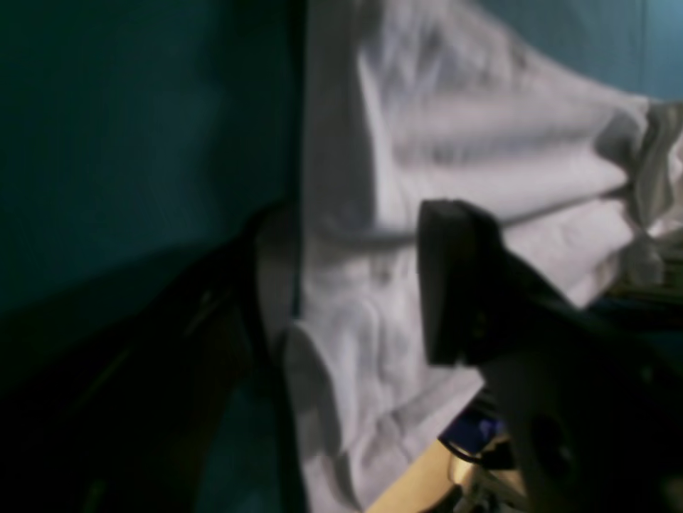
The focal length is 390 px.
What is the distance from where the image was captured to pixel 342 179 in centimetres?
12.7

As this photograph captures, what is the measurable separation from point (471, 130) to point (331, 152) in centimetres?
8.1

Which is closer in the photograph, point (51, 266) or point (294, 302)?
point (51, 266)

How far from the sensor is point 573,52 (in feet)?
0.863

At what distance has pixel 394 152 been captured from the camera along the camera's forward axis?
0.139 meters

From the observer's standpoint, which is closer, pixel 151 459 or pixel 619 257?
pixel 151 459

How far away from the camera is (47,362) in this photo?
9.6 cm

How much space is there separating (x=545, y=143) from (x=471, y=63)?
0.099 meters

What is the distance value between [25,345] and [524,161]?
0.233m

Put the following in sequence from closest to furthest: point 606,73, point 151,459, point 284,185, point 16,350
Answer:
1. point 151,459
2. point 16,350
3. point 284,185
4. point 606,73

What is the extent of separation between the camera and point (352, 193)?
126 mm

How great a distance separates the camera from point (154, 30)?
10.3cm

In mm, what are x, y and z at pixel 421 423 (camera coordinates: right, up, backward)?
(36, -74, -168)

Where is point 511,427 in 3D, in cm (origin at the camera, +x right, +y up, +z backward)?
(3.5, -3.5, -7.7)

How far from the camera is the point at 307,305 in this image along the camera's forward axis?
138mm

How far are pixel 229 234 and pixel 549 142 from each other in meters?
0.210

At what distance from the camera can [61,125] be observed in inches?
3.67

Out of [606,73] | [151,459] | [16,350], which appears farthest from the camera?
[606,73]

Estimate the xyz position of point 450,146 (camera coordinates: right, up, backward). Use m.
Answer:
(0.048, 0.048, -0.165)

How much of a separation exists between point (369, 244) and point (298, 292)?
3.1cm

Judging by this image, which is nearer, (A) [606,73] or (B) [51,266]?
(B) [51,266]

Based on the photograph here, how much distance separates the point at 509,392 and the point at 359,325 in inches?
2.51

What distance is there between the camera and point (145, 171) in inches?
4.12
